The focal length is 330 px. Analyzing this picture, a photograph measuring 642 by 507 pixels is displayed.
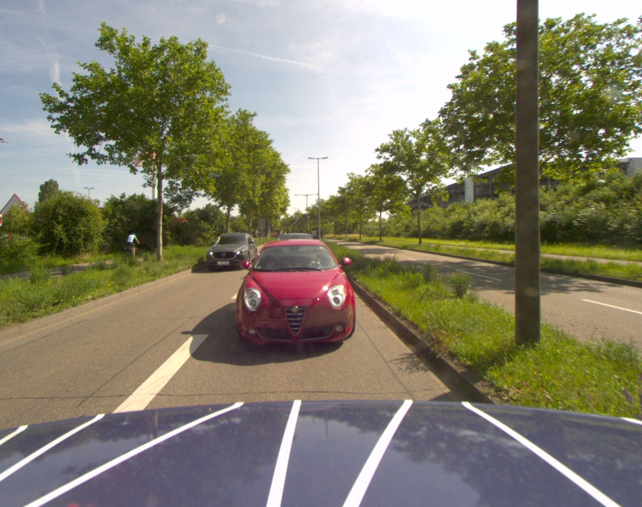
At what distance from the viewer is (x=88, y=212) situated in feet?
58.1

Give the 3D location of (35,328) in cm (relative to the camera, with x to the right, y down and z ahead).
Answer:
(-504, 131, 548)

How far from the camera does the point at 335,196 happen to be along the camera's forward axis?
248ft

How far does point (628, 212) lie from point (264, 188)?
105ft

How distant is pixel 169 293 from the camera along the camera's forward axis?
9.49 meters

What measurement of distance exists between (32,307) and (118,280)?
15.1 feet

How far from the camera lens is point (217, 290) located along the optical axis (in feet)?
32.6

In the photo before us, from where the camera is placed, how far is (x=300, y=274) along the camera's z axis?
20.3 feet

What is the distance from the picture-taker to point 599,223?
25878 millimetres

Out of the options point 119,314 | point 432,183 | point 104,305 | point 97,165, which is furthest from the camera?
point 432,183

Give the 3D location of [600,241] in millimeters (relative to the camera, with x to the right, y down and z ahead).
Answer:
(20393, -986, 25828)

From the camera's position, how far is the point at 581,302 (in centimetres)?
830

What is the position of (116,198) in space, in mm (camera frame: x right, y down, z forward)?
(-17718, -4760, 26785)

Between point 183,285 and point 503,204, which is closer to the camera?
point 183,285

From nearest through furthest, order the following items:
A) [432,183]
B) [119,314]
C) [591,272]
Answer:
[119,314] → [591,272] → [432,183]

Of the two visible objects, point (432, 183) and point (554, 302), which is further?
point (432, 183)

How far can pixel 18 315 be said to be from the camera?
18.0ft

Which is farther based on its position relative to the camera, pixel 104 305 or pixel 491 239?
pixel 491 239

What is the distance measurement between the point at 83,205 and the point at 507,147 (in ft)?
78.1

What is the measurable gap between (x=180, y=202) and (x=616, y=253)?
31096mm

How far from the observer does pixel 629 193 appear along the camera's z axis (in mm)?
27755

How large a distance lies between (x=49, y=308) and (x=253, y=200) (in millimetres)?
35108

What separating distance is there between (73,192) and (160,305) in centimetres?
1489
